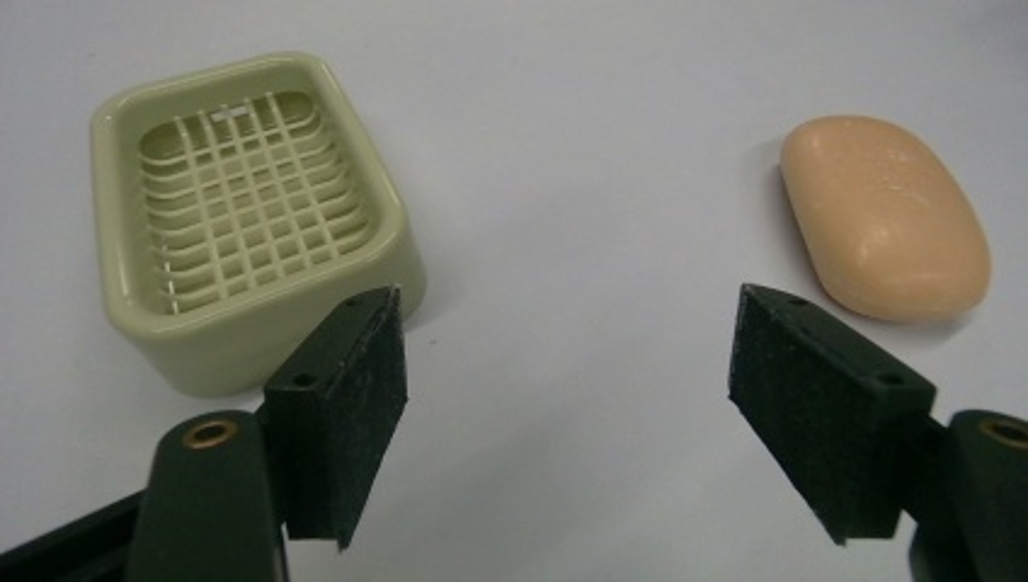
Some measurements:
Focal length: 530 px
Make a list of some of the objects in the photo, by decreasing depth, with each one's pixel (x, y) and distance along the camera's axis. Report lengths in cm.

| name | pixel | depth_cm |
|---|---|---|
| green plastic basket | [236, 204] | 18.3 |
| orange soap bar | [888, 231] | 16.8 |

